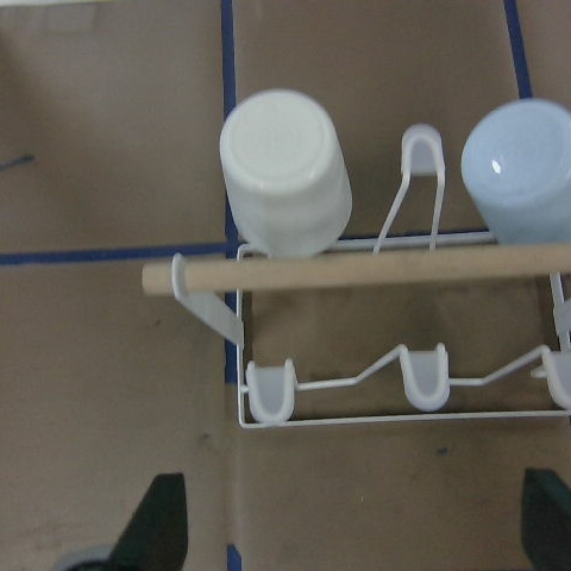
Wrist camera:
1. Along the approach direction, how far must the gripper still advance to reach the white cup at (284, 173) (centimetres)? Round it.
Still 11 cm.
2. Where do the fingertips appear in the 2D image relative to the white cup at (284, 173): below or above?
In the 2D image, the fingertips are below the white cup at (284, 173).
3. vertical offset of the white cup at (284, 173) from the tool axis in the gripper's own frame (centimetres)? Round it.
Go 10 cm up.
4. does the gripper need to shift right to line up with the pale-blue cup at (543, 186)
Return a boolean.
true
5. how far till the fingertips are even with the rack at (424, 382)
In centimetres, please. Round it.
That'd be 8 cm.
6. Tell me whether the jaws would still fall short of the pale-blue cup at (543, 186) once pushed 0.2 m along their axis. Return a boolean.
false
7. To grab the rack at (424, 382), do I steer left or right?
Going by the photo, right.
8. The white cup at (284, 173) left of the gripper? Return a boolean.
true
